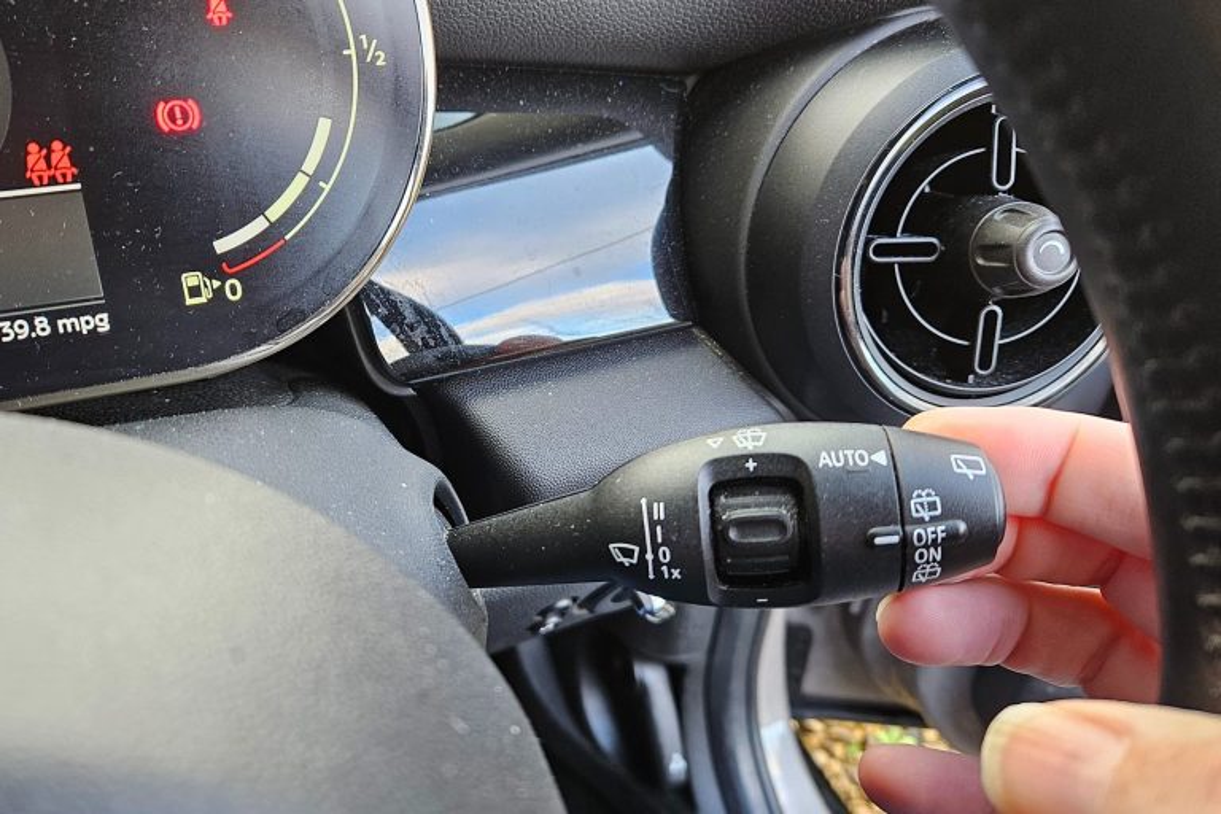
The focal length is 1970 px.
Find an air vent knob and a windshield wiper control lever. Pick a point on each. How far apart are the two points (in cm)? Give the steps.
Air vent knob: at (1021, 250), depth ≈ 51.3 cm
Windshield wiper control lever: at (759, 519), depth ≈ 40.2 cm
Gap in the image plane ≈ 9.9 cm
Depth gap = 51.3 - 40.2 = 11.1 cm
Total distance = √(gap in the image plane² + depth gap²) = √(9.9² + 11.1²) = 14.9 cm
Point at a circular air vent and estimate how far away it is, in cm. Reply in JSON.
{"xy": [964, 271], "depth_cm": 53.4}
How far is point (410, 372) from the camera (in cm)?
50.9
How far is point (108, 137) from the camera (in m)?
0.465
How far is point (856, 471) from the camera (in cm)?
40.2
